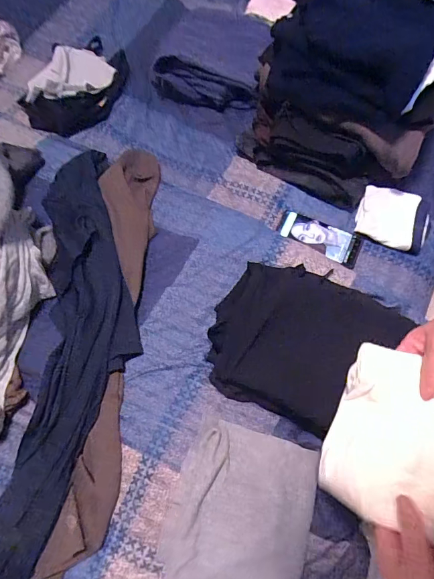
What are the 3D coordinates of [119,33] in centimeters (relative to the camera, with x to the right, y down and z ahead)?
(-26.6, -69.8, 106.5)

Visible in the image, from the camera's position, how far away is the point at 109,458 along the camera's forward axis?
56.4 centimetres

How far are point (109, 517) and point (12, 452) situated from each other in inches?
7.36

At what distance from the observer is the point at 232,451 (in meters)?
0.519

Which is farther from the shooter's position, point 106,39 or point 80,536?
point 106,39

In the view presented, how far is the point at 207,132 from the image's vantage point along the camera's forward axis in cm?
89.6

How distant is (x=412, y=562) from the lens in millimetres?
356

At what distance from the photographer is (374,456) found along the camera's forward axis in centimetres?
41.7

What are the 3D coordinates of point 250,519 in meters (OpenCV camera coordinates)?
(0.043, 0.294, 0.499)

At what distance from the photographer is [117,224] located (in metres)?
0.715

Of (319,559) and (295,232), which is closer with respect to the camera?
(319,559)

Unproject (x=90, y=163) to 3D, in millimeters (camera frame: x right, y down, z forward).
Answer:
(-257, -257, 792)

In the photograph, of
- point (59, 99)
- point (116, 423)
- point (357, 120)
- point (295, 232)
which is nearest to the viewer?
point (116, 423)

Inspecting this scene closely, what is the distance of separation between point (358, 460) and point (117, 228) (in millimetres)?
534

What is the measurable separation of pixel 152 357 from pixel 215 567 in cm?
29.5

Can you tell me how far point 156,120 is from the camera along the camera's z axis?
902mm

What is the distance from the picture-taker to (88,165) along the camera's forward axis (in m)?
0.789

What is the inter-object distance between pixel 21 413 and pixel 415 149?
807mm

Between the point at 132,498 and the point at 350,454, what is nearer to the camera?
the point at 350,454

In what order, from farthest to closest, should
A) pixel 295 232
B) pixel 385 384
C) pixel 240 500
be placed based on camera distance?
pixel 295 232
pixel 240 500
pixel 385 384

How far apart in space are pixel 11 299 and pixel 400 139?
0.717 m

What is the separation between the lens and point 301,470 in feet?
1.750

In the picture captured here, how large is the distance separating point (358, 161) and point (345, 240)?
0.146 metres
